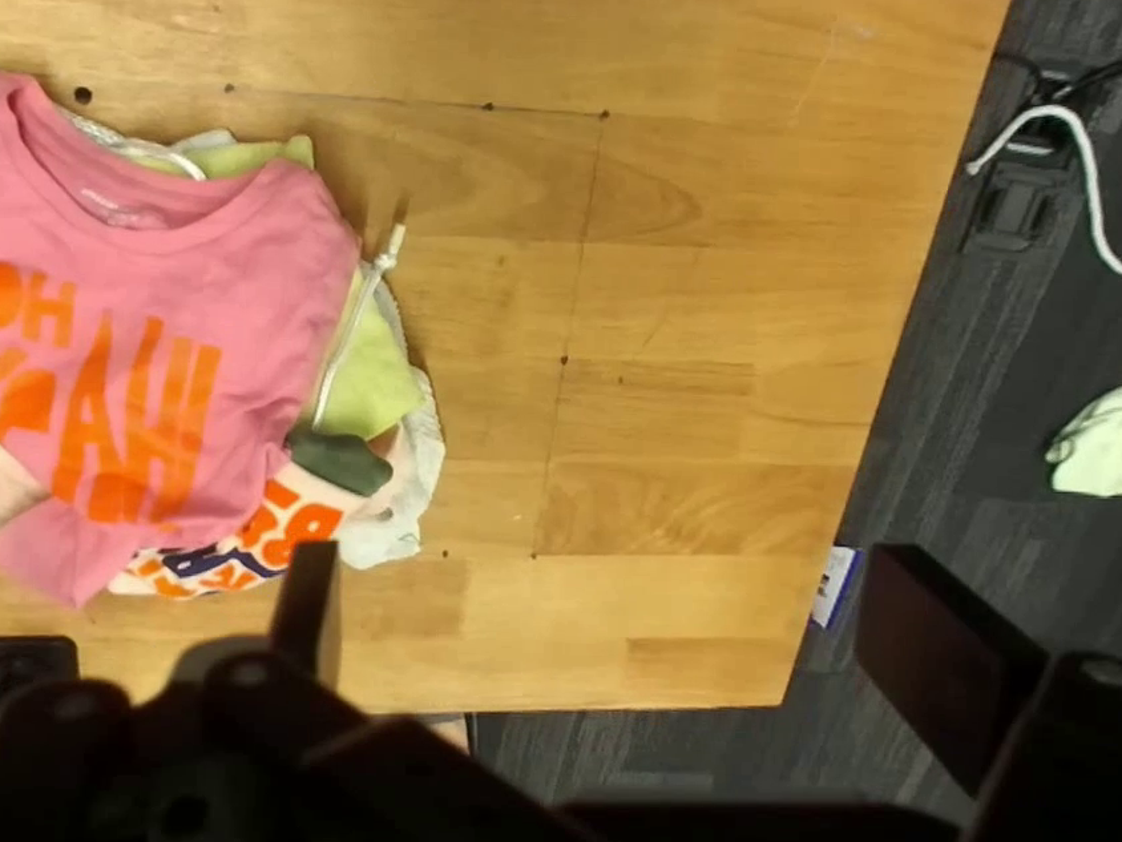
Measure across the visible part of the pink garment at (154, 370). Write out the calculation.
True size ≈ 26.8 cm
Edge pixels: (16, 75), (231, 532)
Apparent size = √((231 − 16)² + (532 − 75)²) = 505 px
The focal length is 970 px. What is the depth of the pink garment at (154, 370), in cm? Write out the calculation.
Distance = focal length × true size / apparent size = 970 × 26.8 / 505 = 51.5 cm
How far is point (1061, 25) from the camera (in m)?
1.526
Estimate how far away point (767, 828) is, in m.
0.092
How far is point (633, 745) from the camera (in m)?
2.113
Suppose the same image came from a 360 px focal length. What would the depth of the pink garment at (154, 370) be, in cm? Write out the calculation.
Distance = focal length × true size / apparent size = 360 × 26.8 / 505 = 19.1 cm
